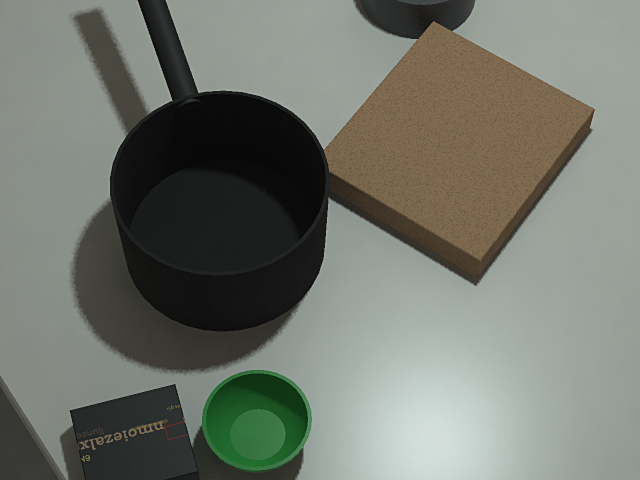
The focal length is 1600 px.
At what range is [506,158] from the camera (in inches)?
52.14

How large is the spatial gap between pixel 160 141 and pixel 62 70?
0.16 metres

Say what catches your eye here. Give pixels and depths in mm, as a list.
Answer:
- pot (218, 199): 1330 mm
- box (455, 147): 1330 mm

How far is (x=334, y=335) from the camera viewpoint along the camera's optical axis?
127.0cm

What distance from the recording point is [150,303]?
4.203 ft

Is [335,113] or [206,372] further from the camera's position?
[335,113]

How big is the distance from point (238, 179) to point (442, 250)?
183 mm

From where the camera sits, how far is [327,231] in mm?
1319

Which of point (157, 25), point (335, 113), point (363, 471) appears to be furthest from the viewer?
point (335, 113)

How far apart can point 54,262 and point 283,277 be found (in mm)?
204

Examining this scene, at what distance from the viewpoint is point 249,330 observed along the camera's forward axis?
1272 millimetres

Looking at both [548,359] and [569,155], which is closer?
[548,359]

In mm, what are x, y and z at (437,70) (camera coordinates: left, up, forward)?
(-101, 146, 1370)

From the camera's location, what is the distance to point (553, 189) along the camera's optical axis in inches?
52.86

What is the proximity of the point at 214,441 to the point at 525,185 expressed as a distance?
0.34 meters

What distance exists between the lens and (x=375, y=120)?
1.34m

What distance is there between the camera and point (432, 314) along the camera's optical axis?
1281mm

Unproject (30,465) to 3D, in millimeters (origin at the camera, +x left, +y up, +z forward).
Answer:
(378, -295, 2085)
